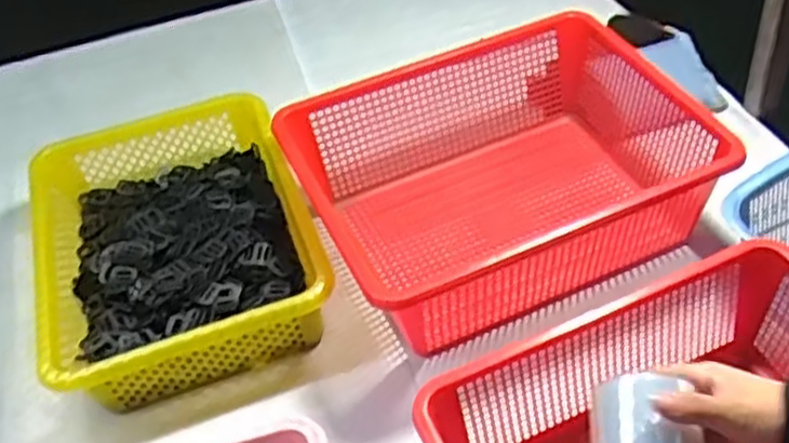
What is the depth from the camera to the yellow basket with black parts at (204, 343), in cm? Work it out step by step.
Opposite edges: (35, 359), (334, 274)
Actual size parallel to the image plane: about 31.7 cm
Apparent size = sqrt((334 - 35)^2 + (359 - 274)^2) = 311 px
Focal length: about 820 px
Distance = focal length * actual size / apparent size = 820 * 31.7 / 311 = 83.6 cm
